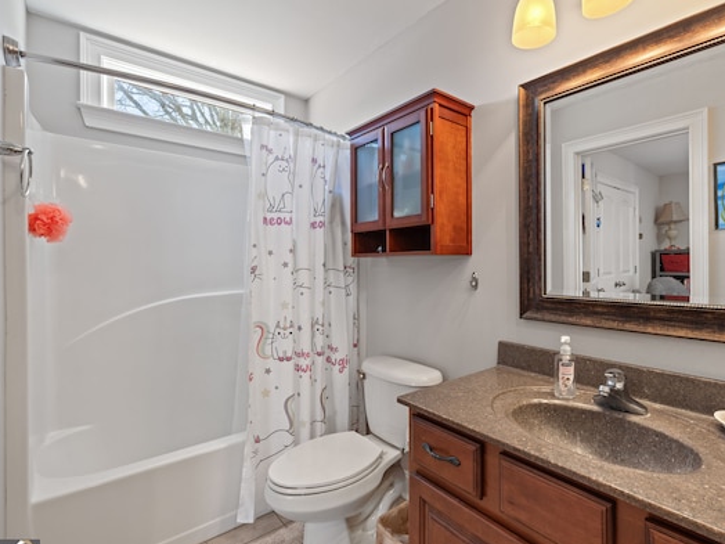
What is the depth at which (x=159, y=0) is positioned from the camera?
5.66 ft

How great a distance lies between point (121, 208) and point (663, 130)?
2445 mm

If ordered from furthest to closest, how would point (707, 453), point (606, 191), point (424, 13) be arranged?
point (424, 13) → point (606, 191) → point (707, 453)

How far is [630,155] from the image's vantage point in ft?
3.50

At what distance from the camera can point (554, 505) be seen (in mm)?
732

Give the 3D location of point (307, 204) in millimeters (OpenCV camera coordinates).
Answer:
(-273, -352, 1917)

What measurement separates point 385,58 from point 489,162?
37.9 inches

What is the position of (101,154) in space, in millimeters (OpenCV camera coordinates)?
(-1352, -617, 2037)

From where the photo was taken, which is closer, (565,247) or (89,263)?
(565,247)

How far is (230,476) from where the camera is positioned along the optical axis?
6.02 ft

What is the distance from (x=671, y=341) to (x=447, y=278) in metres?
0.85

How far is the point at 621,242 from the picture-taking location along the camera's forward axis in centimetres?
109

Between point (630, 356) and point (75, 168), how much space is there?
258 cm

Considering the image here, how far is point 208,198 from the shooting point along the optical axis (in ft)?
7.63

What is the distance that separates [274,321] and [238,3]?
147 centimetres

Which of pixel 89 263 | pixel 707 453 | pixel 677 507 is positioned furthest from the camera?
pixel 89 263

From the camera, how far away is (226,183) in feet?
7.76

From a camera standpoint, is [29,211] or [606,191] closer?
[606,191]

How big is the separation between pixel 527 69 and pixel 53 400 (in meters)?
2.61

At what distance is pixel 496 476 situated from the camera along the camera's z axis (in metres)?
0.86

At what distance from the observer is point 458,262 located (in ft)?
5.21

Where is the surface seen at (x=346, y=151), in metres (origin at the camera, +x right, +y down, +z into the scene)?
(-0.08, -0.68, 2.06)

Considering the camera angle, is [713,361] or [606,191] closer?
[713,361]
